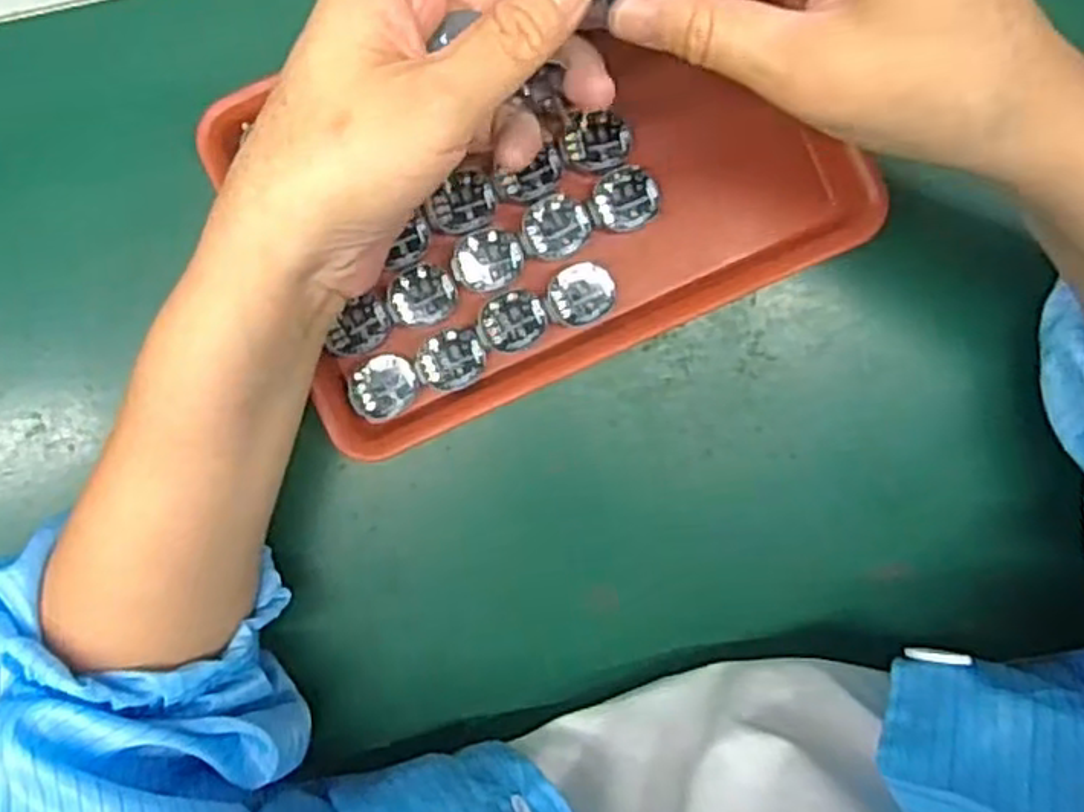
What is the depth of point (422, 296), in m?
0.368
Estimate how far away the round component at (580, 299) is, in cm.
37.1
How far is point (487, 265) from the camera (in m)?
0.367
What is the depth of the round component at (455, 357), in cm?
37.2
